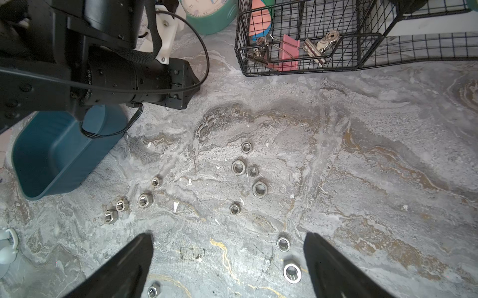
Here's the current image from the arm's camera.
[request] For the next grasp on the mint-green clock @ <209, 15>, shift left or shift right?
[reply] left
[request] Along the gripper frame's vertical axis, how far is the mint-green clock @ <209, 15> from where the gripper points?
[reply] up by 16 cm
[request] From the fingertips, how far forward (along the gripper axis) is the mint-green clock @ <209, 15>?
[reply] about 33 cm
